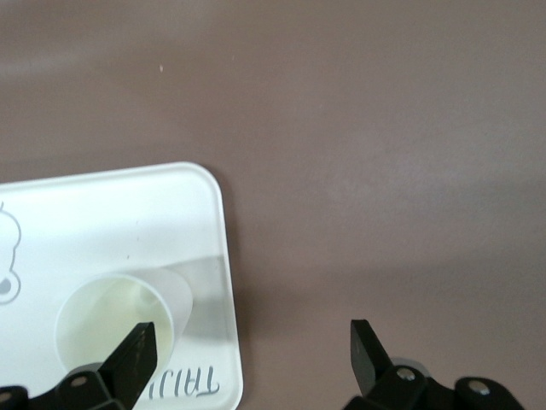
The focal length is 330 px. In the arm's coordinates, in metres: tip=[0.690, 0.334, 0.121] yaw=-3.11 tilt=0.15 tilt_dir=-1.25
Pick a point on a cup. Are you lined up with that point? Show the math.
Cup: at (103, 309)
Going straight down, the gripper lands at: (267, 278)
Offset right in the image ≈ -0.126 m
Offset up in the image ≈ -0.016 m
Image right, in the arm's axes = (cos(yaw), sin(yaw)) = (cos(-3.11), sin(-3.11)) = (-1.000, -0.032)
Image up, in the arm's axes = (-sin(yaw), cos(yaw)) = (0.032, -1.000)
Move = offset right × image right + offset up × image up = -0.126 × (-1.000, -0.032) + (-0.016) × (0.032, -1.000) = (0.125, 0.020) m
New position = tip + move = (0.690, 0.334) + (0.125, 0.020) = (0.815, 0.354) m
Distance to move = √(0.125² + 0.020²) = 0.127 m
Lined up (within 0.02 m)? 0.127 ≥ 0.02, so no
